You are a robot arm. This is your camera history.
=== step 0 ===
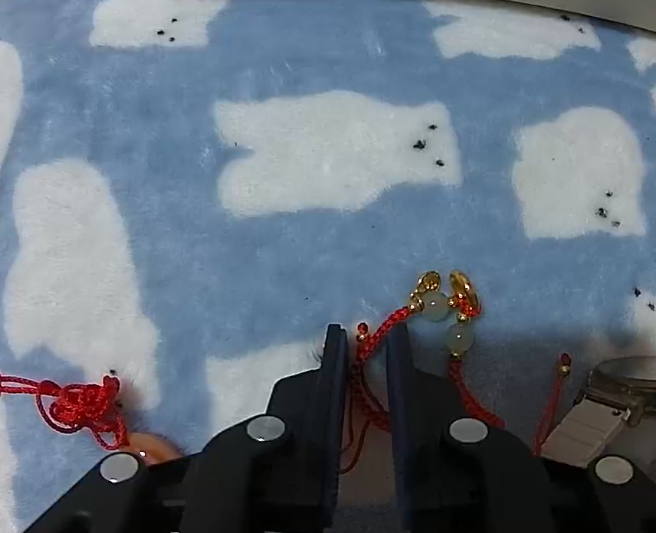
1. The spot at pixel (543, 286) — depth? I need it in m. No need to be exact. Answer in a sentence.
The distance from the camera to the spot at pixel (543, 286) is 0.13 m.
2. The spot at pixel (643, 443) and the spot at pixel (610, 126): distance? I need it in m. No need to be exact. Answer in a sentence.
The segment joining the spot at pixel (643, 443) and the spot at pixel (610, 126) has a length of 0.11 m.
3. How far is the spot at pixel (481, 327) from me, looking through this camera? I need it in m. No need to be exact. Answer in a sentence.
The estimated depth of the spot at pixel (481, 327) from the camera is 0.13 m.
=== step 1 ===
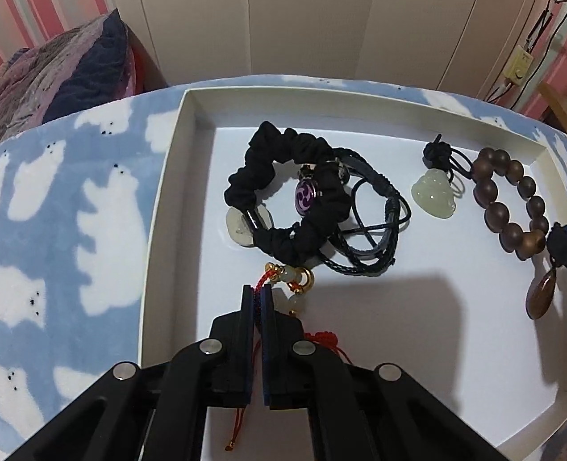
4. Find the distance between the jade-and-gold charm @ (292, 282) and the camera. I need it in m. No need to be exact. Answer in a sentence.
The image puts the jade-and-gold charm @ (292, 282) at a depth of 0.13 m.
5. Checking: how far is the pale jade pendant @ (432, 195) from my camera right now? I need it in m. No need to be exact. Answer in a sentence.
From where the picture was taken, the pale jade pendant @ (432, 195) is about 0.15 m away.
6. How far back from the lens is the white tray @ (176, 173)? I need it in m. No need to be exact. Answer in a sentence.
The white tray @ (176, 173) has a depth from the camera of 0.13 m.
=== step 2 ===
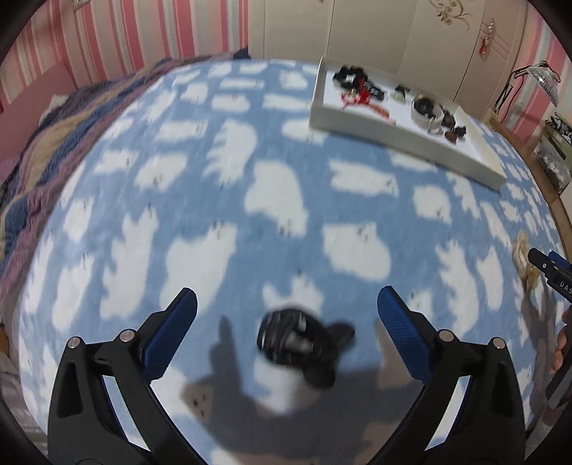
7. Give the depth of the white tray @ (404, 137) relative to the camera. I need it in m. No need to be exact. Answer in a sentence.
The camera is separated from the white tray @ (404, 137) by 0.22 m.
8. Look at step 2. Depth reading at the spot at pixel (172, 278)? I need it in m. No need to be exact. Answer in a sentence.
The spot at pixel (172, 278) has a depth from the camera of 0.15 m.
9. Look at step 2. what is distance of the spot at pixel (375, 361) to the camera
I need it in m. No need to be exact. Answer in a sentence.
The image puts the spot at pixel (375, 361) at a depth of 0.12 m.
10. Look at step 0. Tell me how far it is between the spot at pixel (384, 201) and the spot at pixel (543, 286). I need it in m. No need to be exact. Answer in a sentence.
Going straight from the spot at pixel (384, 201) to the spot at pixel (543, 286) covers 0.06 m.
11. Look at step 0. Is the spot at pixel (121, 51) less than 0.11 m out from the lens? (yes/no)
no
